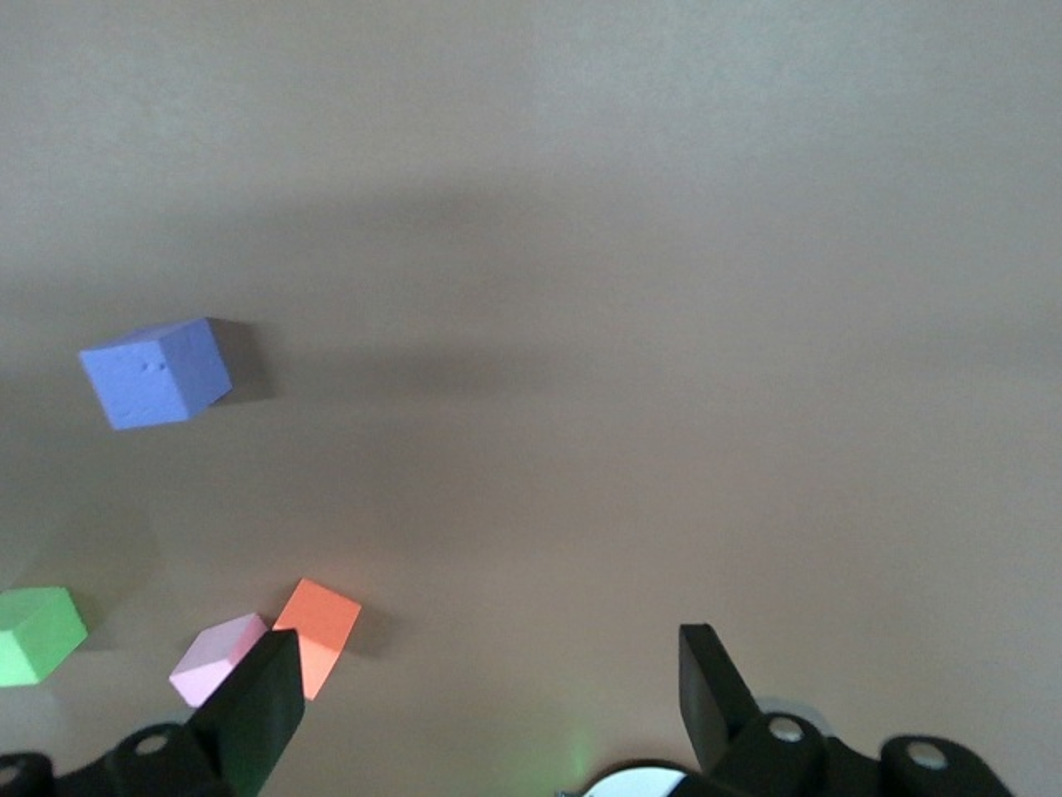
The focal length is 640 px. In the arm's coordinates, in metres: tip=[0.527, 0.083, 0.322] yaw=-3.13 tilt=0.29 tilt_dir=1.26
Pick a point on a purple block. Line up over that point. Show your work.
Purple block: at (156, 374)
Spot straight below the gripper: (558, 310)
Gap right in the image ≈ -0.274 m
Gap up in the image ≈ -0.032 m
Image right, in the arm's axes = (cos(yaw), sin(yaw)) = (cos(-3.13), sin(-3.13)) = (-1.000, -0.012)
Image up, in the arm's axes = (-sin(yaw), cos(yaw)) = (0.012, -1.000)
Move = gap right · image right + gap up · image up = -0.274 · (-1.000, -0.012) + (-0.032) · (0.012, -1.000) = (0.274, 0.035) m
Target = tip + move = (0.527, 0.083) + (0.274, 0.035) = (0.801, 0.118) m
Distance to move = √(0.274² + 0.035²) = 0.276 m
Lined up before the move (within 0.02 m)? 0.276 ≥ 0.02, so no
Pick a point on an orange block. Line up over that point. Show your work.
Orange block: at (319, 613)
Spot straight below the gripper: (558, 310)
Gap right in the image ≈ -0.206 m
Gap up in the image ≈ -0.266 m
Image right, in the arm's axes = (cos(yaw), sin(yaw)) = (cos(-3.13), sin(-3.13)) = (-1.000, -0.012)
Image up, in the arm's axes = (-sin(yaw), cos(yaw)) = (0.012, -1.000)
Move = gap right · image right + gap up · image up = -0.206 · (-1.000, -0.012) + (-0.266) · (0.012, -1.000) = (0.203, 0.268) m
Target = tip + move = (0.527, 0.083) + (0.203, 0.268) = (0.730, 0.351) m
Distance to move = √(0.203² + 0.268²) = 0.336 m
Lined up before the move (within 0.02 m)? 0.336 ≥ 0.02, so no
